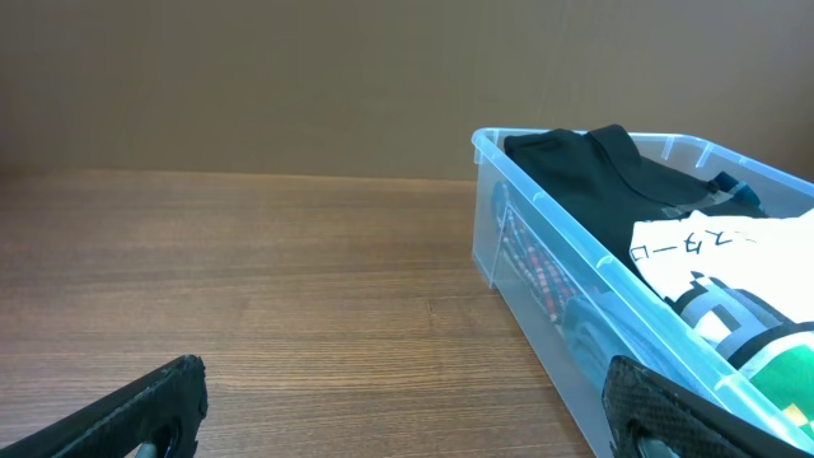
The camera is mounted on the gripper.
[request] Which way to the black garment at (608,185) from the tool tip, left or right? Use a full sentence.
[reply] Relative to my fingers, the black garment is on my right.
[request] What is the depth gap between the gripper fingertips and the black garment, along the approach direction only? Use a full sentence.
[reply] To be level with the black garment, the gripper must still advance 28.9 cm.
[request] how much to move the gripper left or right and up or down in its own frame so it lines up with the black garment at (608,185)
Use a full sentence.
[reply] In the tool frame, pointing the fingers straight at the black garment at (608,185) calls for a shift of 18.4 cm right and 5.8 cm down.
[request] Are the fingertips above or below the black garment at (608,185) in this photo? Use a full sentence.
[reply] The fingertips appear below the black garment at (608,185) in the photo.
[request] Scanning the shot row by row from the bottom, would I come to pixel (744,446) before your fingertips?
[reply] Yes.
